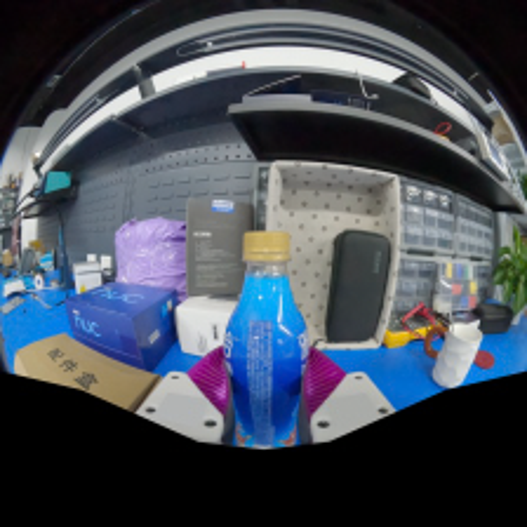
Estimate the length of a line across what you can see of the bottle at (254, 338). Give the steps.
Physical span ≈ 4.5 cm
Edge pixels: (224, 338), (307, 338)
Span in pixels = 307 - 224 = 83 px
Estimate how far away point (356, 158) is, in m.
0.47
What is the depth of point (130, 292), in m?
0.34
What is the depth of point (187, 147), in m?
0.61
